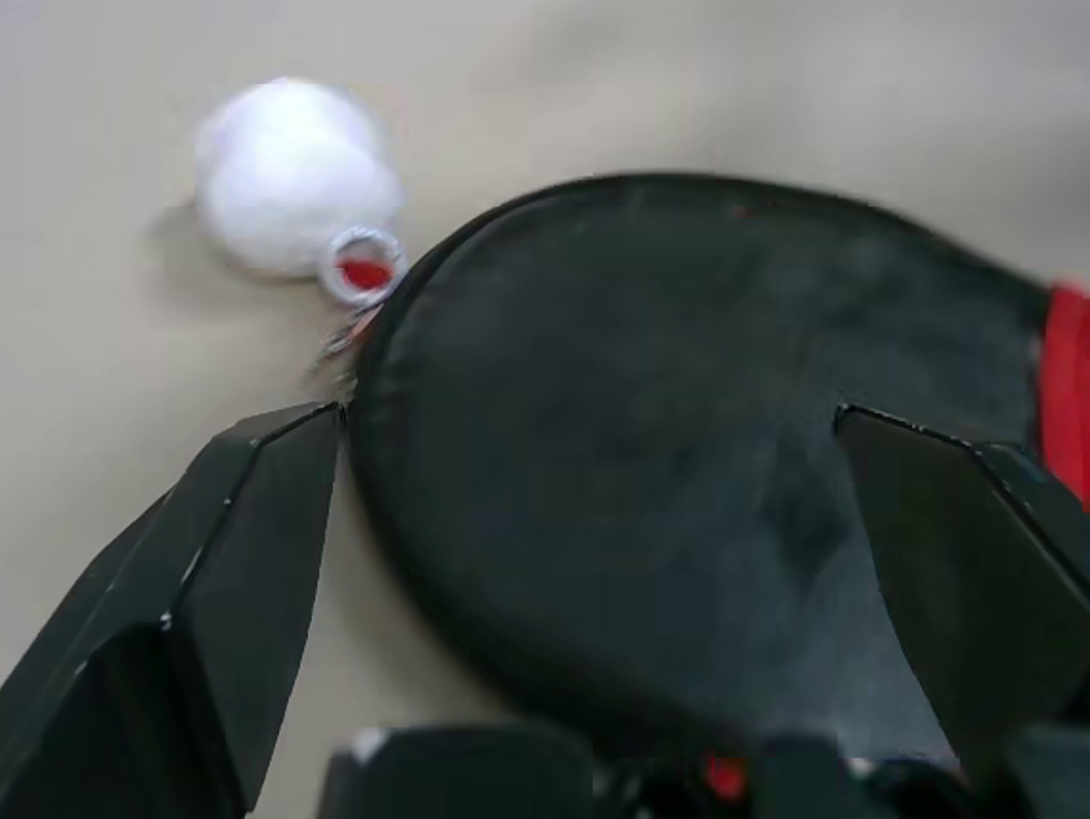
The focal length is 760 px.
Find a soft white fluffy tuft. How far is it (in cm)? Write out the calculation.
Position in the image: (291, 167)
Endpoints: (205, 227), (374, 125)
Size in pixels = √((374 - 205)² + (227 - 125)²) = 197 px
Actual size ≈ 5.6 cm
Distance from the camera = focal length · actual size / size in pixels = 760 · 5.6 / 197 = 21.6 cm
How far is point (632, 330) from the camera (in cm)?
20.0
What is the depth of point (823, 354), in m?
0.198
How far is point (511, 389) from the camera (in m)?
0.186
